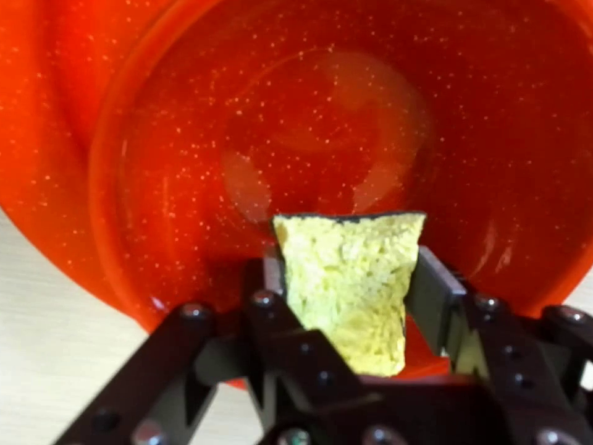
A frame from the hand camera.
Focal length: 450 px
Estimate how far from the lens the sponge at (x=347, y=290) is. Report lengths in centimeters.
15.7

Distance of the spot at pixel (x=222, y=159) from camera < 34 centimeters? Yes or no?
yes

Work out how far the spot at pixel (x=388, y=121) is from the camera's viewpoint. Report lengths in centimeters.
18.6

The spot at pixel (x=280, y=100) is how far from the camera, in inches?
6.9

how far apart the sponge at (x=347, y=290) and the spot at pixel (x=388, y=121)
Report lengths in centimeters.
7.3

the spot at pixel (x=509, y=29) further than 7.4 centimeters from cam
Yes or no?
yes

